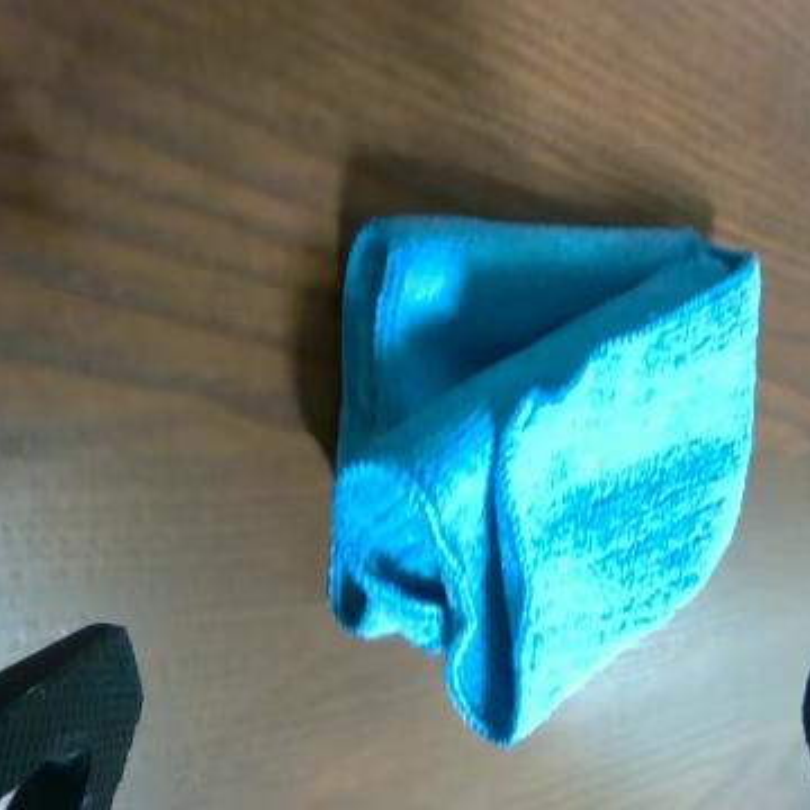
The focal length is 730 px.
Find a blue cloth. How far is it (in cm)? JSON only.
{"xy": [552, 345], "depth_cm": 17.5}
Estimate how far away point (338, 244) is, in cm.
17.7
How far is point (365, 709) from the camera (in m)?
0.223
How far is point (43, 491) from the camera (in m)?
0.151
